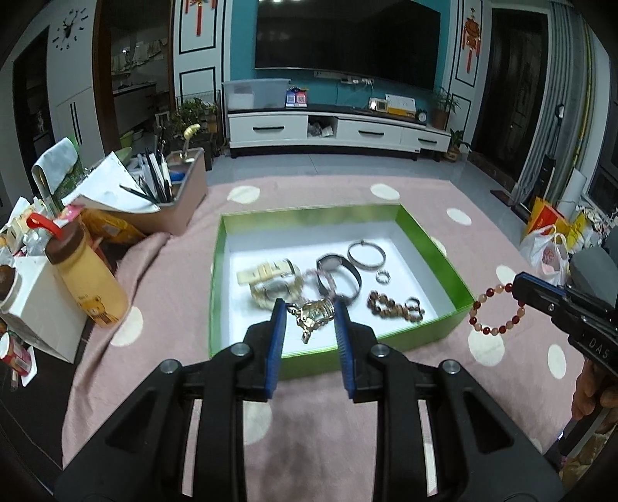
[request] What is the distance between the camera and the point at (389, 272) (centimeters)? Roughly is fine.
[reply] 34 centimeters.
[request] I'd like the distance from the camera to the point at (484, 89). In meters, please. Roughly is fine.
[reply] 1.73 meters.
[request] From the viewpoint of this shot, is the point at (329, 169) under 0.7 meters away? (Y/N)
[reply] N.
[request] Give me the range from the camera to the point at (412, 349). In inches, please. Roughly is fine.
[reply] 10 inches.
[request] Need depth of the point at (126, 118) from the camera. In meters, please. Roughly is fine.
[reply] 2.02 meters.
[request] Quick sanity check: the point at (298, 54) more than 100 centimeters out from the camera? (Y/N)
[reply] Y.
